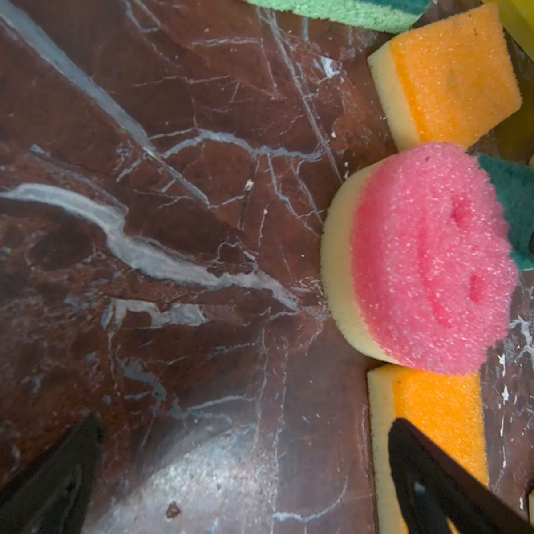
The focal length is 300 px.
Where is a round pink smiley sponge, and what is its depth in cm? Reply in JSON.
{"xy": [418, 268], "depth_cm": 12.4}
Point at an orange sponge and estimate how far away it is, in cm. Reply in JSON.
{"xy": [442, 69], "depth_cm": 16.7}
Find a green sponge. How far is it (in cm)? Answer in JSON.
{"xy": [527, 188], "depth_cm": 20.6}
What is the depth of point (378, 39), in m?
0.174
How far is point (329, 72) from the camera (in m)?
0.155
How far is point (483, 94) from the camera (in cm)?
18.5
